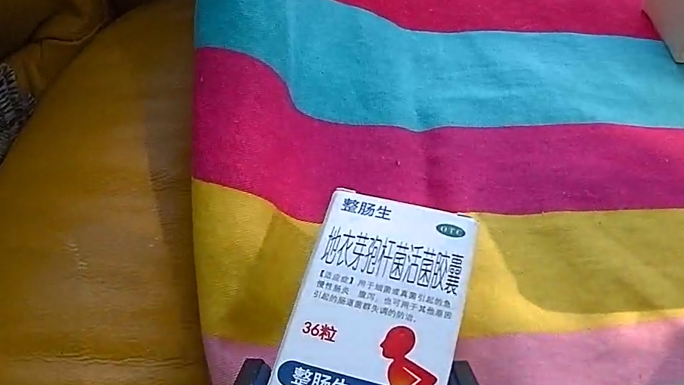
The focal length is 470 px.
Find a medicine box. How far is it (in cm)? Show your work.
Position in the image: (374, 324)
Edge pixels: (293, 306), (455, 350)
Size in pixels = sqrt((455 - 293)^2 + (350 - 306)^2) = 168 px
True size: about 3.9 cm
Depth = focal length * true size / size in pixels = 470 * 3.9 / 168 = 10.9 cm
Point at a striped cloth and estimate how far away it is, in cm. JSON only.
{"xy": [438, 44], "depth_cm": 20.6}
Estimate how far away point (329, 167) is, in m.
0.17
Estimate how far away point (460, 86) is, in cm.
19.4
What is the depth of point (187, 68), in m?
0.20
